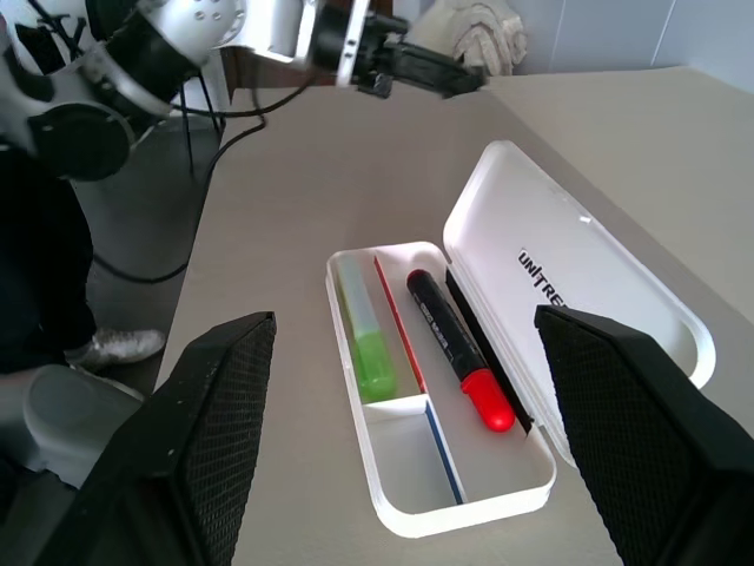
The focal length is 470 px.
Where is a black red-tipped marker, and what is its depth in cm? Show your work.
Pixel: (458, 349)
Opposite edges: (446, 359), (472, 344)
Apparent size = √((472 − 446)² + (359 − 344)²) = 30 px
Physical size ≈ 1.7 cm
Distance from the camera = focal length × physical size / apparent size = 470 × 1.7 / 30 = 26.6 cm
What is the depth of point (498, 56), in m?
1.308
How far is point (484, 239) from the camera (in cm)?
31.2
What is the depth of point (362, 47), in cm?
34.2
